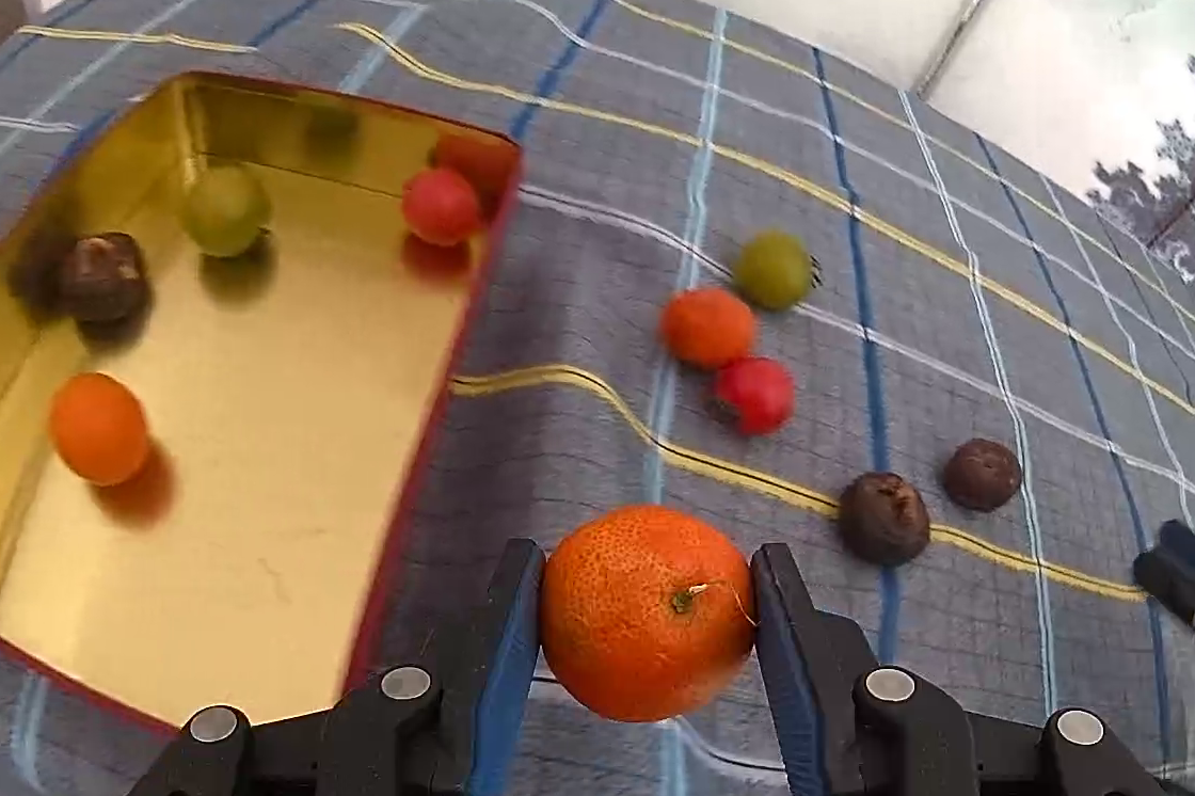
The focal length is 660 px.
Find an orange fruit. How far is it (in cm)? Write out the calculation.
Position in the image: (708, 328)
Opposite edges: (663, 343), (754, 313)
Span in the image = sqrt((754 - 663)^2 + (343 - 313)^2) = 96 px
True span: about 3.9 cm
Depth = focal length * true span / span in the image = 660 * 3.9 / 96 = 26.8 cm
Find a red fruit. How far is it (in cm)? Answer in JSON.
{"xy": [442, 207], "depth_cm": 25.0}
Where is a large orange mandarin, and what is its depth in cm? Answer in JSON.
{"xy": [642, 616], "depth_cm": 10.0}
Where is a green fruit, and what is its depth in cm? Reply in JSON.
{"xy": [226, 210], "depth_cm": 20.8}
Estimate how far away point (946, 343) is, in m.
0.35
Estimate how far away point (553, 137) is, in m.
0.34
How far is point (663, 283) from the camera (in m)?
0.29
